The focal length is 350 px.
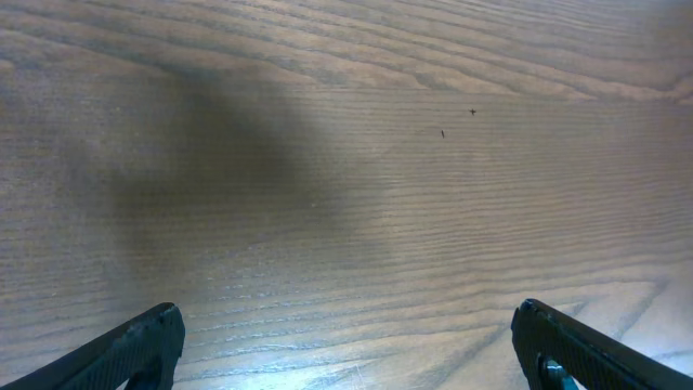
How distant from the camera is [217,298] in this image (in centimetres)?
18.8

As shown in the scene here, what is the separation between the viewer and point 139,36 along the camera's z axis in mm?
202

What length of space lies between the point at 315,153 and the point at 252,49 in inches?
3.08

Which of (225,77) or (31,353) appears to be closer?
(31,353)

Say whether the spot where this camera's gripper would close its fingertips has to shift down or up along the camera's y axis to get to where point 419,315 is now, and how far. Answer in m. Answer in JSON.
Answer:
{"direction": "down", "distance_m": 0.044}

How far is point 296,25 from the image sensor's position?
24.0cm

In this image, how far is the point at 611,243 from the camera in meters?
0.307

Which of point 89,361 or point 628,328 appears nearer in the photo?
point 89,361

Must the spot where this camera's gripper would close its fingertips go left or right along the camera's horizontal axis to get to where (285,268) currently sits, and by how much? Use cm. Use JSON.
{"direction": "left", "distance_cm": 3.6}

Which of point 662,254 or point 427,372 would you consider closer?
point 427,372

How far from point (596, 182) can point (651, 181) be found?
83 mm

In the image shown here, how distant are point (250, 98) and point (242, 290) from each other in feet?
0.380

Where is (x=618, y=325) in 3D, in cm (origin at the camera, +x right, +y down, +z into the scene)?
(22.4, 10.8, 28.9)

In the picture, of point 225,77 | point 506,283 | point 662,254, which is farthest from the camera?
point 662,254

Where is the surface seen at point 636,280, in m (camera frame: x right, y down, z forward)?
(0.255, 0.075, 0.309)

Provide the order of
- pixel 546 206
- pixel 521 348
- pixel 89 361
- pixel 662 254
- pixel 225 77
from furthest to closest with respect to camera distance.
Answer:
pixel 662 254, pixel 546 206, pixel 225 77, pixel 521 348, pixel 89 361

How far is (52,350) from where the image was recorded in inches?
6.27

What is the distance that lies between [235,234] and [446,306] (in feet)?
0.475

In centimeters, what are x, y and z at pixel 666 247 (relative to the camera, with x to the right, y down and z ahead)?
(30.4, 5.0, 33.4)

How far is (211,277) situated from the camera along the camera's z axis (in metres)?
0.189

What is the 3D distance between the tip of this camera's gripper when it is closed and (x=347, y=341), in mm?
124

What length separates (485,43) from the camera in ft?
0.995

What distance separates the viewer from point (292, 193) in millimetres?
215

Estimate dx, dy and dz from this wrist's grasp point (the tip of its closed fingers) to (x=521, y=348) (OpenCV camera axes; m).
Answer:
(0.047, 0.007, -0.003)

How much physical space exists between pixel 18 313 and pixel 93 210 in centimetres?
5.3

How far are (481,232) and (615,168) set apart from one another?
18.0 cm

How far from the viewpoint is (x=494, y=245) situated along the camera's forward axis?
0.261 metres
